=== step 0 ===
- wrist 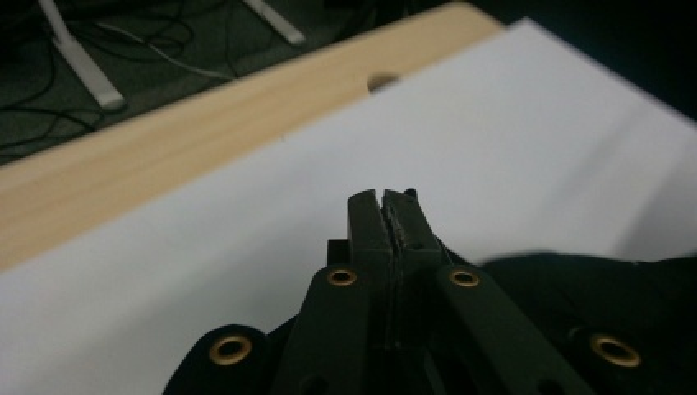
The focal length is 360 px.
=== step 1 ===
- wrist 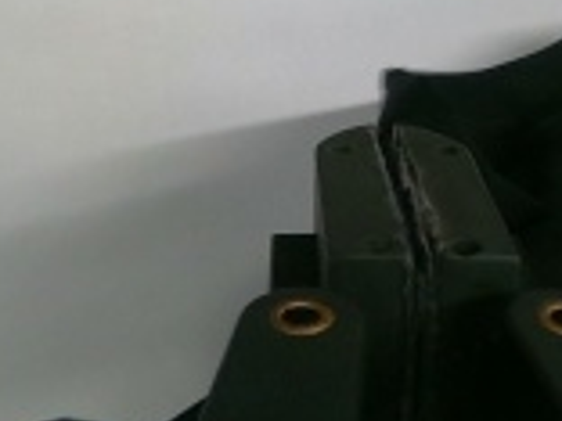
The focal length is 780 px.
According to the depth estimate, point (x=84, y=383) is 16 cm from the camera.
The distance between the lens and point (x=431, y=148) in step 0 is 31 cm.
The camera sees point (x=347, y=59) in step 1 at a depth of 23 cm.
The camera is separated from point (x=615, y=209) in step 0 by 30 cm.
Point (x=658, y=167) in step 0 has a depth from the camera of 34 cm.
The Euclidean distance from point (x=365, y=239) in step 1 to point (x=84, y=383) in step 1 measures 9 cm.
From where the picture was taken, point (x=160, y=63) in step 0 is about 130 cm away.
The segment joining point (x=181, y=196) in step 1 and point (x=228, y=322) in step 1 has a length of 3 cm.
